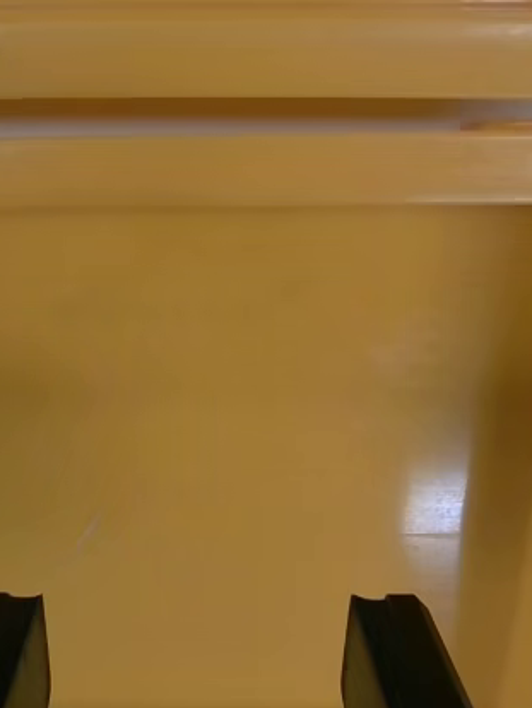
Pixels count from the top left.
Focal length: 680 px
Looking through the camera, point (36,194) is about 13.5 cm away.
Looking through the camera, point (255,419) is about 23.7 cm away.
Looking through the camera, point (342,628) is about 28.3 cm away.
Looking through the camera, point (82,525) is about 25.3 cm away.
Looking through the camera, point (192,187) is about 13.6 cm away.
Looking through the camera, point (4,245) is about 20.3 cm away.
